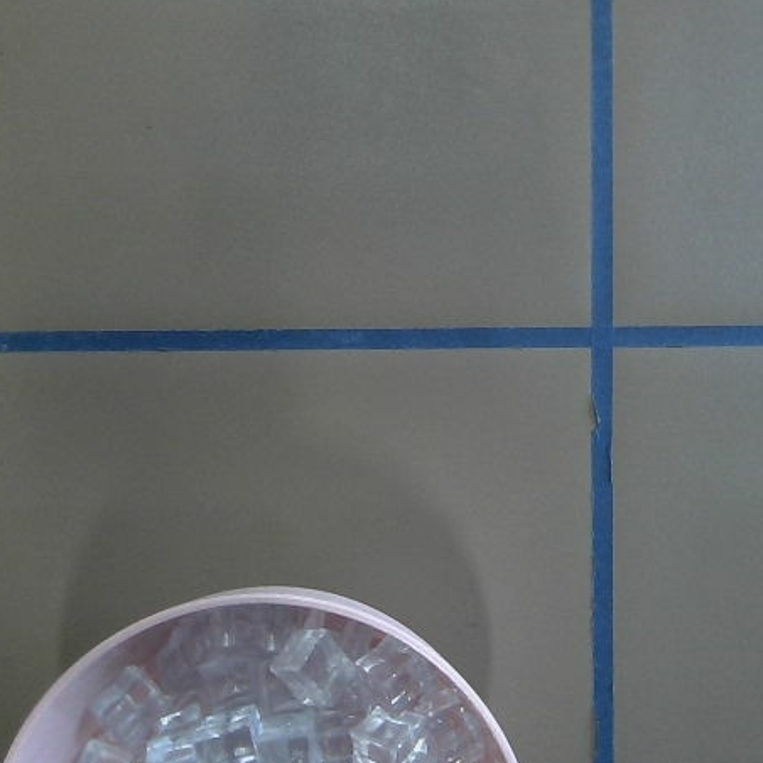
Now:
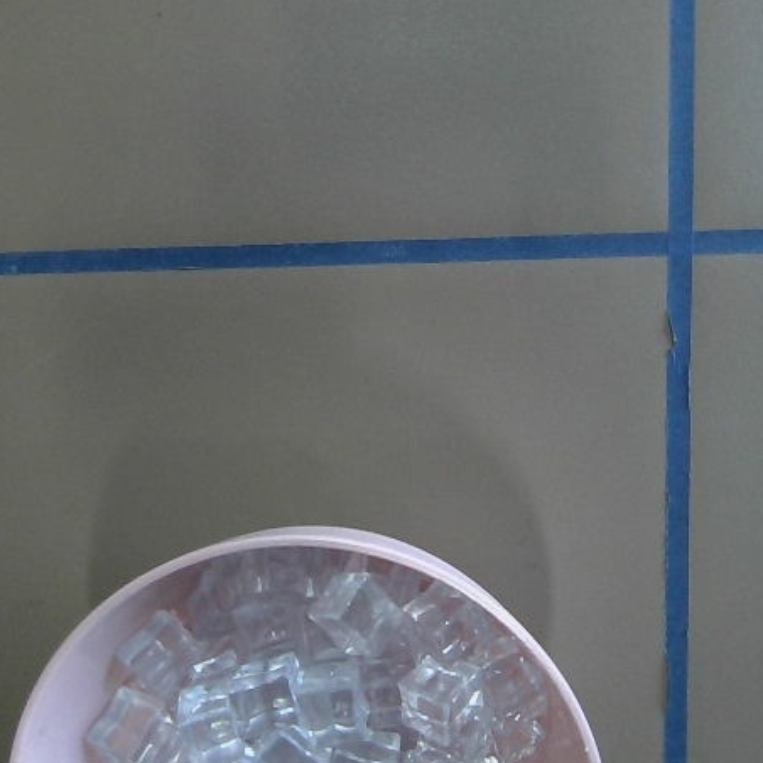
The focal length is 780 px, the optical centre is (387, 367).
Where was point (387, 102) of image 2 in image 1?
[349, 209]
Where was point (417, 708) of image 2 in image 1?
[367, 754]
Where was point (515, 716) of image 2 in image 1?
[455, 762]
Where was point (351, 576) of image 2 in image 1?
[310, 632]
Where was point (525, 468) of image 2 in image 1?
[468, 535]
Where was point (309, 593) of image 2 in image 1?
[271, 648]
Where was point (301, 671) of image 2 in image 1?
[261, 721]
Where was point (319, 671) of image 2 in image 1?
[278, 721]
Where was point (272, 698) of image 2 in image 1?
[234, 747]
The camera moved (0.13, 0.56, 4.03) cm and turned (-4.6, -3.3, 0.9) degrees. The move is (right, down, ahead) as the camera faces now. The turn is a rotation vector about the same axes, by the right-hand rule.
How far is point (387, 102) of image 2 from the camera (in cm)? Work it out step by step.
In image 1: (349, 209)
Lens distortion: small
Without the rotation = (349, 209) rotated by (4.6, 3.3, -0.9) degrees = (391, 143)
Shift in y = 143 - 102 = 41 px
Pixels from centre = 143 - 367 = -224 px
Depth = (focal length × move down - pixels from centre × move ahead) / shift = (780 × 0.56 - (-224) × 4.03) / 41 = (436.8 - (-902.72)) / 41 = 1339.52 / 41 = 32.7 cm
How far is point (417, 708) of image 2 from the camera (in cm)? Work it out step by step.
In image 1: (367, 754)
Lens distortion: small
Without the rotation = (367, 754) rotated by (4.6, 3.3, -0.9) degrees = (417, 679)
Shift in y = 679 - 708 = -29 px
Pixels from centre = 679 - 367 = 312 px
Depth = (focal length × move down - pixels from centre × move ahead) / shift = (780 × 0.56 - 312 × 4.03) / (-29) = (436.8 - 1257.36) / (-29) = -820.56 / (-29) = 28.3 cm
